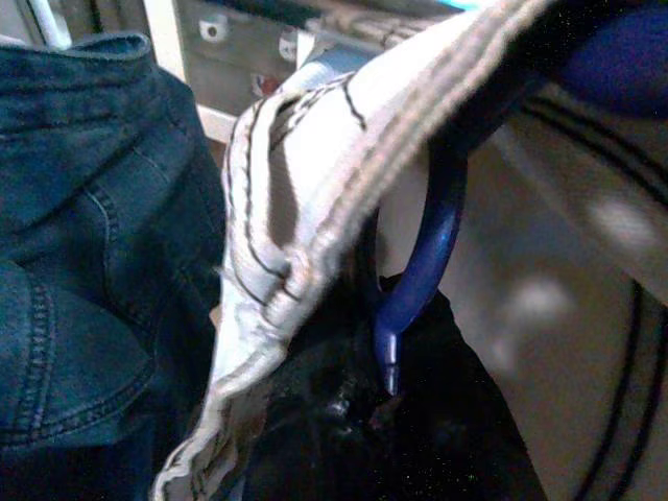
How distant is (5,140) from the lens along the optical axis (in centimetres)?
17.3

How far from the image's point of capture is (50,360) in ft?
0.572

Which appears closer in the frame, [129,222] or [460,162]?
[460,162]

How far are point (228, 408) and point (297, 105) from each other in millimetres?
65

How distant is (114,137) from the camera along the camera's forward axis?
218 millimetres

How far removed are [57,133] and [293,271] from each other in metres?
0.181

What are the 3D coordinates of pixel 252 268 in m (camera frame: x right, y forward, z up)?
(-0.013, 0.068, -0.003)

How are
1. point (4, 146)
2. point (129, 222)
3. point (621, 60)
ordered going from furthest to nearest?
1. point (129, 222)
2. point (4, 146)
3. point (621, 60)

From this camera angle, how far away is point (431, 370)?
0.208 feet

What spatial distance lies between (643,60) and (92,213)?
0.753 feet

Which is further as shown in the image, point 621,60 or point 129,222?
point 129,222

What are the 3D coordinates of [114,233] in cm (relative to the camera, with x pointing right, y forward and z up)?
(-11.8, 22.5, 0.8)

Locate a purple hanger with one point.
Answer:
[423,262]

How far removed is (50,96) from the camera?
0.587 ft

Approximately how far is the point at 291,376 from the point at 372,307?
0.018 meters

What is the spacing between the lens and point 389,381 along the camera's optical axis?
64mm

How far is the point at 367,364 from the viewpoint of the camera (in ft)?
0.211

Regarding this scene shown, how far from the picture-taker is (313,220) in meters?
0.062
